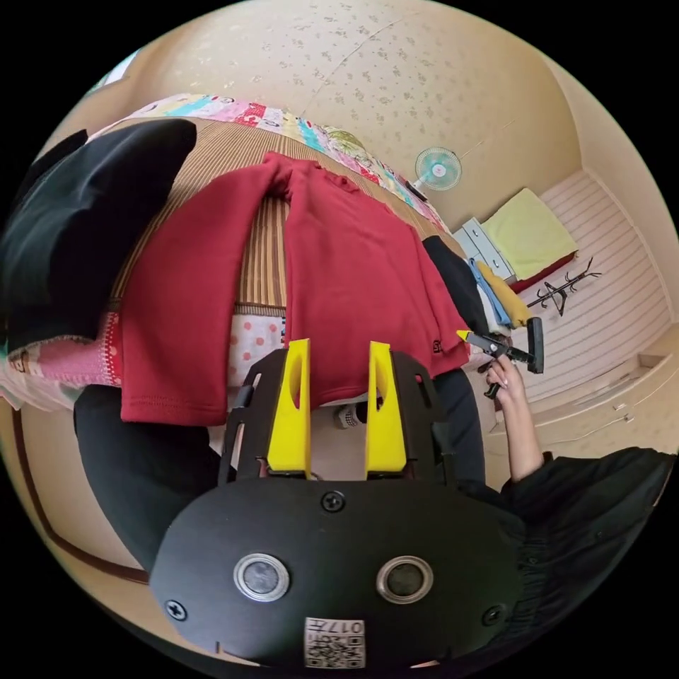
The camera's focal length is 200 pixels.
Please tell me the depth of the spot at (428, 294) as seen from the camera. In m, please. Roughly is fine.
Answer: 0.56 m
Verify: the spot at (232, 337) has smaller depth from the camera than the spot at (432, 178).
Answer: yes
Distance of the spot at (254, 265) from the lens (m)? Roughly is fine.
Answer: 0.29 m
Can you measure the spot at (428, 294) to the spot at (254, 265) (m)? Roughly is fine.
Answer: 0.49 m
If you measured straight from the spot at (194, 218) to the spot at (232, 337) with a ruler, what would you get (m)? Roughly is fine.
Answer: 0.20 m
